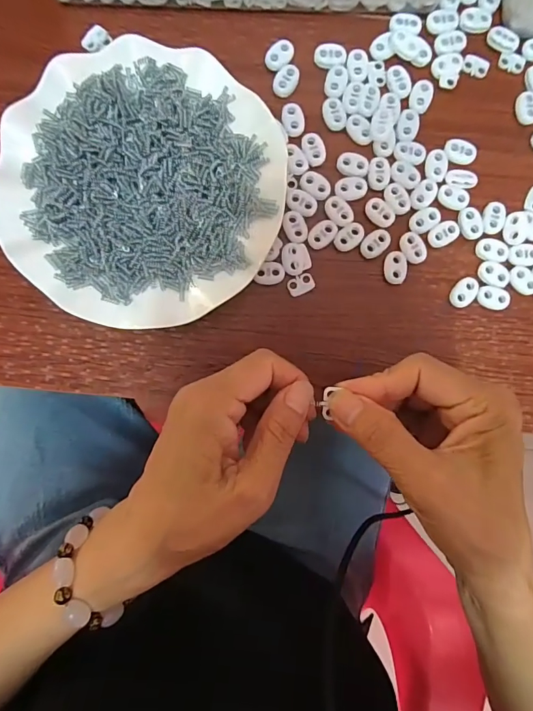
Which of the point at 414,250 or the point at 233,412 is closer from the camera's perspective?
the point at 233,412

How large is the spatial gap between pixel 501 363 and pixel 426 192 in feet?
0.44

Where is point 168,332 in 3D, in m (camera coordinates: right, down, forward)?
(-0.069, -0.016, 0.299)

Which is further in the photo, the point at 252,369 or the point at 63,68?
the point at 63,68

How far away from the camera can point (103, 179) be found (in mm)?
283

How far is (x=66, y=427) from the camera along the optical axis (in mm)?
420

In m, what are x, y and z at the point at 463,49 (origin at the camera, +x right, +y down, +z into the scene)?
(0.141, -0.218, 0.296)

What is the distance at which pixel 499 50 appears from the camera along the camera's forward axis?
297 millimetres

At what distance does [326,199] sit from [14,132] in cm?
21.1

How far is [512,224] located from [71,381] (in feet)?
1.08

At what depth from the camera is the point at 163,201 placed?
28.2 cm

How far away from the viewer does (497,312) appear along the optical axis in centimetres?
29.6

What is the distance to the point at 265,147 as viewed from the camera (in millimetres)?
281

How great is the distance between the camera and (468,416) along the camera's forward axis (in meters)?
0.20

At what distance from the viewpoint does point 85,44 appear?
0.973 feet

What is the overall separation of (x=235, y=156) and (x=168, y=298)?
105mm

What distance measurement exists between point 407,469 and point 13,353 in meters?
0.27

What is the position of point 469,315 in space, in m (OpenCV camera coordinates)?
(0.147, -0.029, 0.298)

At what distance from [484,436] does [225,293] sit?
0.566 ft

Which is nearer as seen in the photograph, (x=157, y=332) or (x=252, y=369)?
(x=252, y=369)

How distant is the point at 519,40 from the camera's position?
0.964ft
